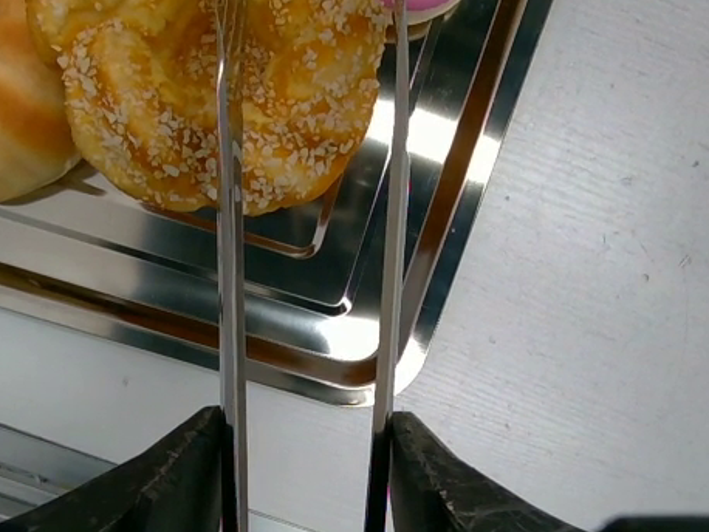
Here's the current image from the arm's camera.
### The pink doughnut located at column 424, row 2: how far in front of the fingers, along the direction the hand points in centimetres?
17.8 cm

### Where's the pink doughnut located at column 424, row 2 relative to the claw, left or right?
right

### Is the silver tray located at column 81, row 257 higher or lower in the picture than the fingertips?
higher

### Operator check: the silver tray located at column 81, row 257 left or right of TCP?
left

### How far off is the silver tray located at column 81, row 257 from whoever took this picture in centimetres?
29.5 cm

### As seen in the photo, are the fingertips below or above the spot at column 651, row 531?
above

